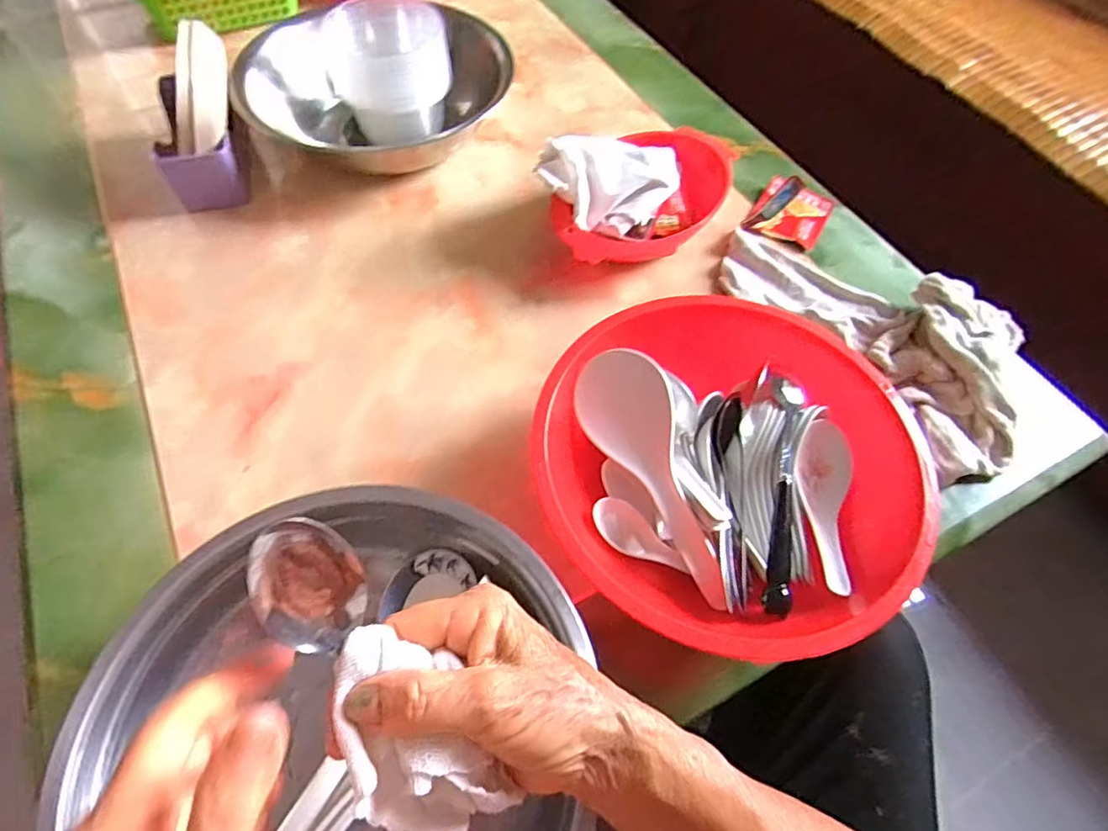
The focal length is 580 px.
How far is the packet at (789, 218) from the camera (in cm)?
57.9
